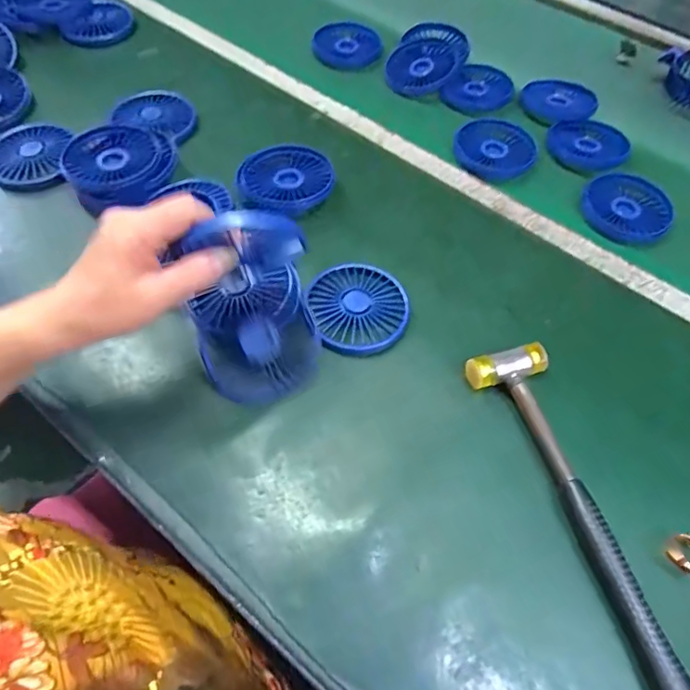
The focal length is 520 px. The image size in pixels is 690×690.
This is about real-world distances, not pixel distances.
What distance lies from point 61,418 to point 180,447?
8.9 cm

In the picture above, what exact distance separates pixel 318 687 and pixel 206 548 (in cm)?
10.9

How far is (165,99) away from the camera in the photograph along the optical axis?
21.97 inches

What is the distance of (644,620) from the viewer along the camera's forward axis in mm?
326

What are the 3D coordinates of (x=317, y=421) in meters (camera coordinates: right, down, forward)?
(-0.020, 0.057, 0.392)

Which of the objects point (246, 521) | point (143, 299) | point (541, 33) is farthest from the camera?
point (541, 33)

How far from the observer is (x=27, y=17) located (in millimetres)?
588

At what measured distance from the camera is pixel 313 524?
36.0cm

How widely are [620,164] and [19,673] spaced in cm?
63.4

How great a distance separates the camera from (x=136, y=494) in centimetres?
36.5

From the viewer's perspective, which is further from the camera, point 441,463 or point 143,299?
point 441,463

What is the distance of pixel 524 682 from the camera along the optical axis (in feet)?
1.057

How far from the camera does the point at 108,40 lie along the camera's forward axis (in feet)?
2.068

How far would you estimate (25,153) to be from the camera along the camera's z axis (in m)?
0.507

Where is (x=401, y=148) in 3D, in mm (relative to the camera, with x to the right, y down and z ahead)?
(61, -212, 567)

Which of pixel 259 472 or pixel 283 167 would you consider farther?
pixel 283 167

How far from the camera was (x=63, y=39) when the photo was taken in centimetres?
60.7

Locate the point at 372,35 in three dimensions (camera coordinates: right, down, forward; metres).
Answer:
(0.035, -0.396, 0.671)

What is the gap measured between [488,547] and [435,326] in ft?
0.581

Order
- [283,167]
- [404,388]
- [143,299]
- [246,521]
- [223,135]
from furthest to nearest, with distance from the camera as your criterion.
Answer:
[223,135] > [283,167] > [404,388] > [246,521] > [143,299]

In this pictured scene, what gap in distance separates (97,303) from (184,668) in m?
0.200

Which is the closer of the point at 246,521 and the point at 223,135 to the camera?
the point at 246,521

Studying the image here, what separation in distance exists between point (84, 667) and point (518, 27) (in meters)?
0.931
